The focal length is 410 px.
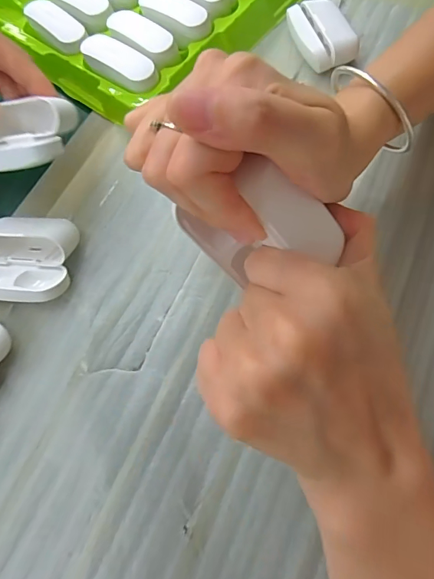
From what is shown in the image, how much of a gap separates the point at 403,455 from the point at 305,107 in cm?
12.8

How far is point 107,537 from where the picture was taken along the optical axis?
242 millimetres

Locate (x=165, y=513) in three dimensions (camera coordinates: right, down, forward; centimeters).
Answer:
(-2.2, 10.6, 24.1)

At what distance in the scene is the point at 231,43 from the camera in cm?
28.7

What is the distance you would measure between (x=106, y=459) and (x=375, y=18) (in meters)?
0.371

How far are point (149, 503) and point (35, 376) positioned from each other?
99 mm

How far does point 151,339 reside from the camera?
0.266 m

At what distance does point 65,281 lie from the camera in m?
0.270

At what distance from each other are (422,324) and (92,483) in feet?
0.653

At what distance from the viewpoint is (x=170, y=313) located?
267 mm

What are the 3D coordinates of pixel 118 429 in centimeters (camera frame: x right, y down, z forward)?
(-5.0, 7.0, 25.4)

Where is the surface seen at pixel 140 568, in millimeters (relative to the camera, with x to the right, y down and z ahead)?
(-32, 126, 236)

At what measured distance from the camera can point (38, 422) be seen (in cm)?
27.0

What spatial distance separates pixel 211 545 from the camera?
0.236 meters

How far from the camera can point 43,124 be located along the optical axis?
0.273 metres

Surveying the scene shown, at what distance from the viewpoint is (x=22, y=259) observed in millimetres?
277

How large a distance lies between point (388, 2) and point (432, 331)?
0.280 metres

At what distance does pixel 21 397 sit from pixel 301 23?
0.320 m
